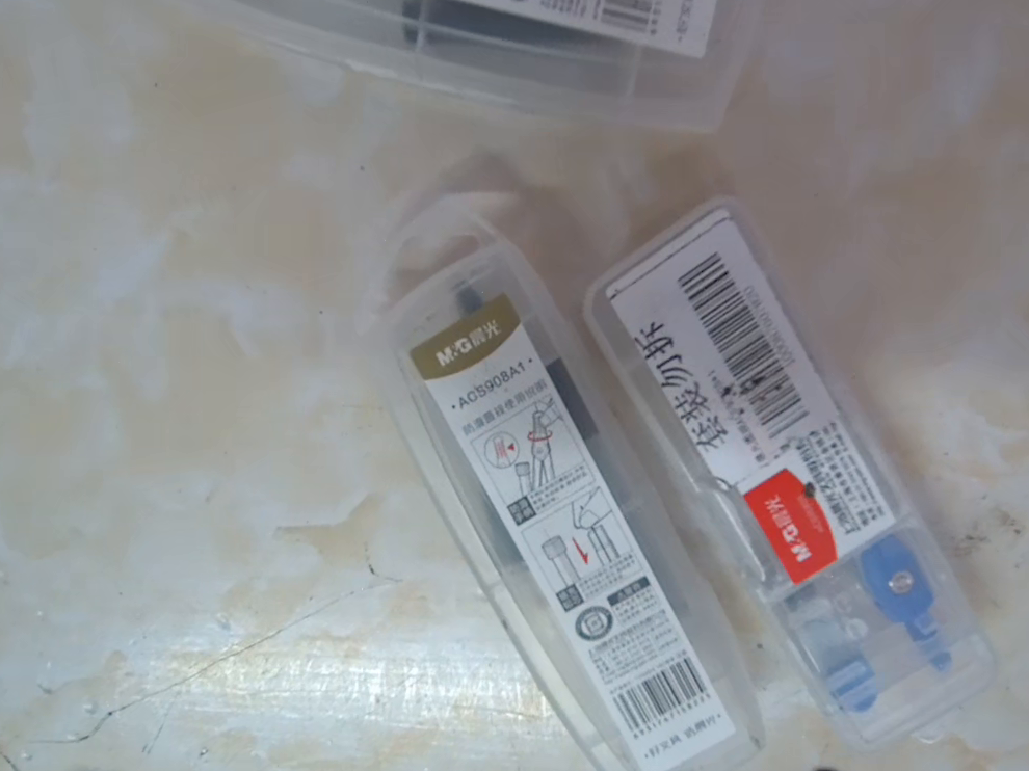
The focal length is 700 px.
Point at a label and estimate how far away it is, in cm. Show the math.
Position in the image: (489, 380)
Endpoints: (458, 321), (698, 753)
Span in pixels = √((698 - 458)² + (753 - 321)²) = 494 px
Physical span ≈ 11.5 cm
Distance from the camera = focal length · physical span / span in pixels = 700 · 11.5 / 494 = 16.3 cm
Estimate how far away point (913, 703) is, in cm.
18.1
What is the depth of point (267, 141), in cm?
16.6
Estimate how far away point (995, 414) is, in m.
0.174
